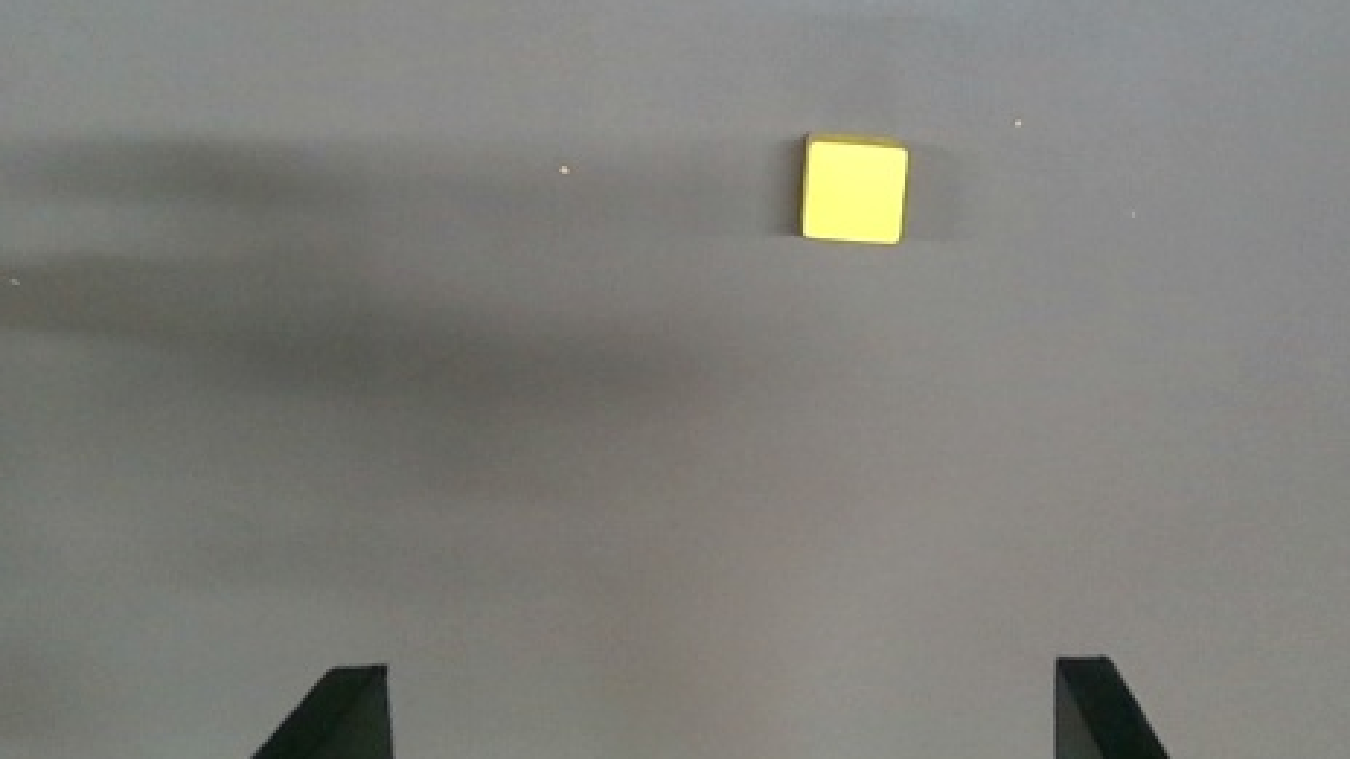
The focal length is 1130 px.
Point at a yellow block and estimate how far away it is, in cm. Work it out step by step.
Position in the image: (853, 178)
Edge pixels: (851, 239), (858, 137)
Span in pixels = sqrt((858 - 851)^2 + (239 - 137)^2) = 102 px
True span ≈ 5.2 cm
Distance = focal length * true span / span in pixels = 1130 * 5.2 / 102 = 57.6 cm
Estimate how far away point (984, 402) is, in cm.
64.7
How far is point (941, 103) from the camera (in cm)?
60.8
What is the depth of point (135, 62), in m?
0.60
